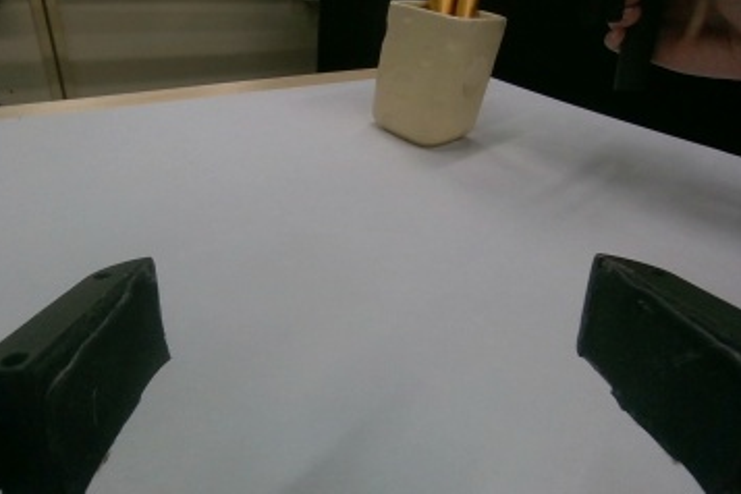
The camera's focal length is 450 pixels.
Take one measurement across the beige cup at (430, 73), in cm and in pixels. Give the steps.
True span ≈ 9.6 cm
Endpoints: (381, 64), (487, 84)
Apparent span = √((487 − 381)² + (84 − 64)²) = 108 px
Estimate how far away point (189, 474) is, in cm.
14.9
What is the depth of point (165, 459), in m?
0.152
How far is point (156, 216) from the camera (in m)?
0.270
